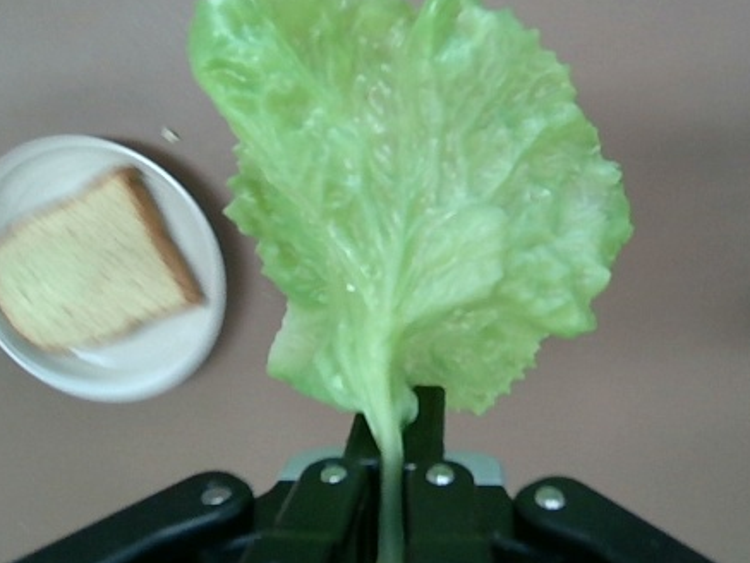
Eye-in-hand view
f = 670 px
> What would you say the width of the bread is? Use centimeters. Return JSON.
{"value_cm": 10.6}
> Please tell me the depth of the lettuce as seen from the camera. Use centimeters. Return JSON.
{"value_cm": 15.7}
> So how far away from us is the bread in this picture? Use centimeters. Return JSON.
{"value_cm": 47.7}
